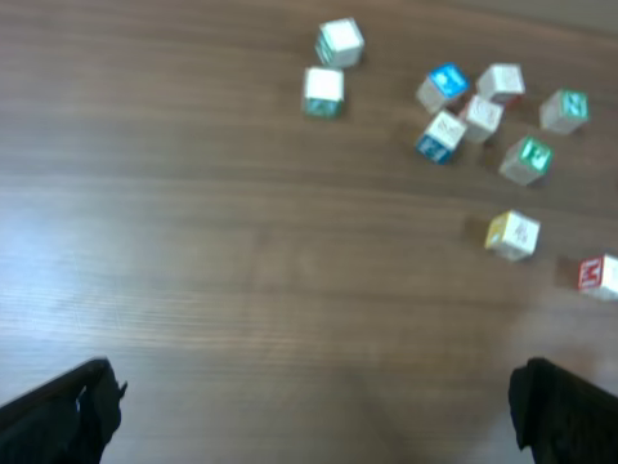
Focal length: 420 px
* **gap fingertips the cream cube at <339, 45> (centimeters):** 36
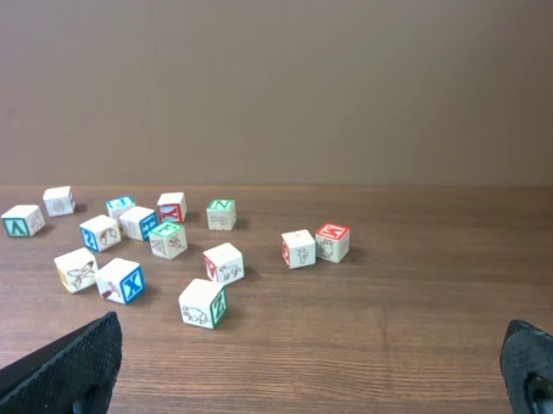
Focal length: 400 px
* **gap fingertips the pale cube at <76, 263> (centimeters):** 38
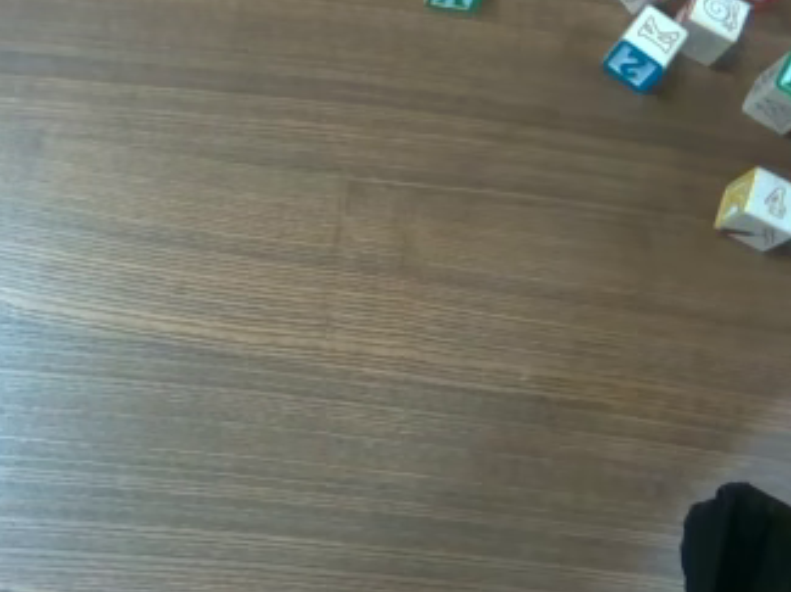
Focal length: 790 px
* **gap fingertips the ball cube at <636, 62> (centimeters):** 42
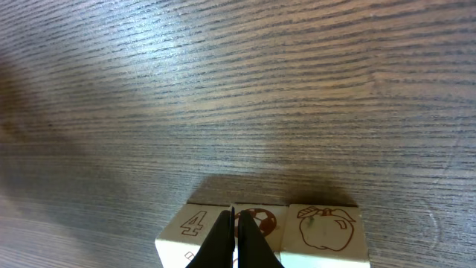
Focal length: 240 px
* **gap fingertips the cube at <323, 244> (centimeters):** 3
